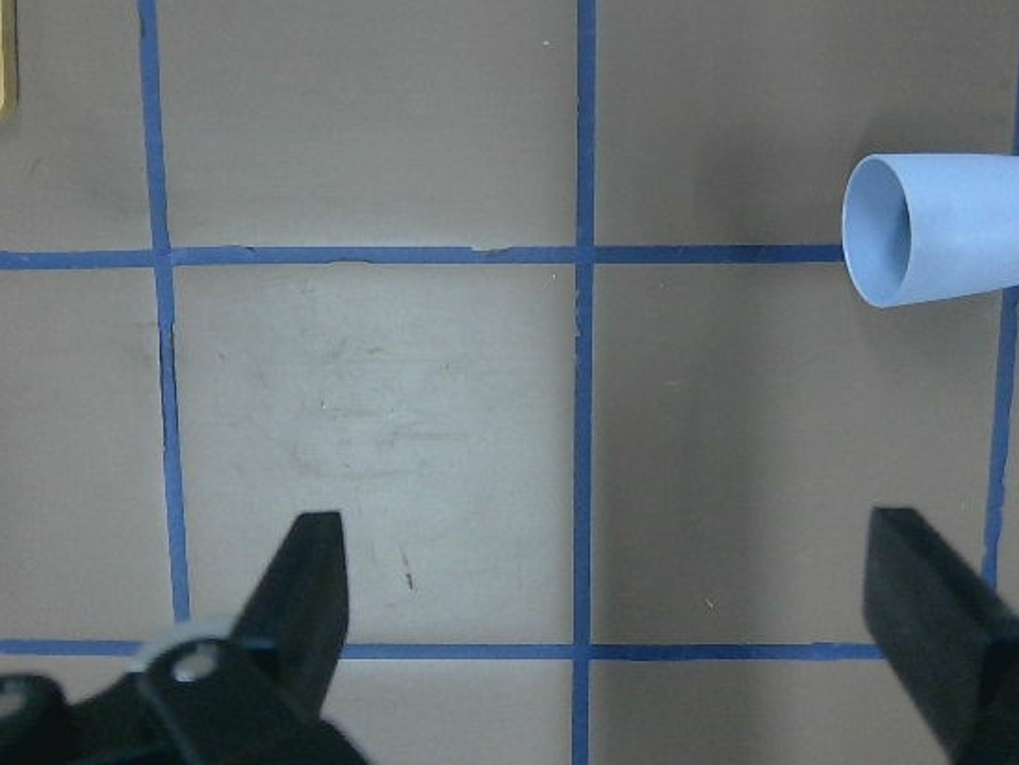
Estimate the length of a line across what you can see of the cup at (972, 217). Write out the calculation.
True span ≈ 6.8 cm
Edges: (972, 155), (972, 292)
Span in the image = 292 - 155 = 137 px
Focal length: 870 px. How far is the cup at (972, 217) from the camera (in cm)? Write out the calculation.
Distance from the camera = focal length · true span / span in the image = 870 · 6.8 / 137 = 43.2 cm
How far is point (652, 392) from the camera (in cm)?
49.8
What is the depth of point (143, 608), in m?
0.521
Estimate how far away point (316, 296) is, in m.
0.493
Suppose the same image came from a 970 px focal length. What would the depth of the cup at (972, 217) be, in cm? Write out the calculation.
Distance from the camera = focal length · true span / span in the image = 970 · 6.8 / 137 = 48.1 cm
